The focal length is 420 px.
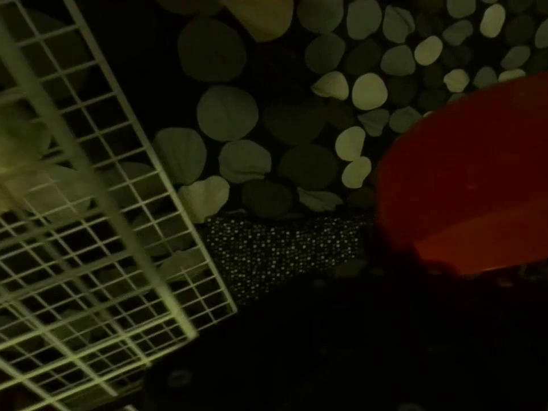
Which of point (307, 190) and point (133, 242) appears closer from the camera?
point (133, 242)

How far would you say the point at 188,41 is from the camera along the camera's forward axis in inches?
18.50

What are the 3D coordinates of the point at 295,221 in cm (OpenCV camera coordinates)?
(3.4, 2.4, 63.8)

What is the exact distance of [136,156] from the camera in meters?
0.537

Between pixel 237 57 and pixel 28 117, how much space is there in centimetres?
23.6

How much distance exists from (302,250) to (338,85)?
237 millimetres

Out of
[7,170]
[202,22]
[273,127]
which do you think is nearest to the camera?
[7,170]

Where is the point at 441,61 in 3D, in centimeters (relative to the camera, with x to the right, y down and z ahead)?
(23.4, -20.1, 57.1)

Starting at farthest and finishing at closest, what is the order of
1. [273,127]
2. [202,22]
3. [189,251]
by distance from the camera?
[189,251]
[273,127]
[202,22]

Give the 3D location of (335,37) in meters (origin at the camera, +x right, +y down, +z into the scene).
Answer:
(0.074, -0.203, 0.502)

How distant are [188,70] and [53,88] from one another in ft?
0.458

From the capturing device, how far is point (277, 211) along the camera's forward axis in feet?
2.092

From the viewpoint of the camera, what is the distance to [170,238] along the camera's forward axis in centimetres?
65.3

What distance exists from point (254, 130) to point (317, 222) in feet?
0.555

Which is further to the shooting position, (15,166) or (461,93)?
(461,93)

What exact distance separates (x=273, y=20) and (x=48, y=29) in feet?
0.741

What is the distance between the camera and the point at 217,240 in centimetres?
61.3

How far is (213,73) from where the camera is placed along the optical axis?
498 millimetres

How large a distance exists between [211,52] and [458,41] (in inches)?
12.88

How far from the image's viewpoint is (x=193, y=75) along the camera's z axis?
0.493 metres

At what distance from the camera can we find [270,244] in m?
0.609

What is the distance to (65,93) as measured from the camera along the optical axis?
460mm

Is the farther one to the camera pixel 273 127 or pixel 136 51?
pixel 273 127
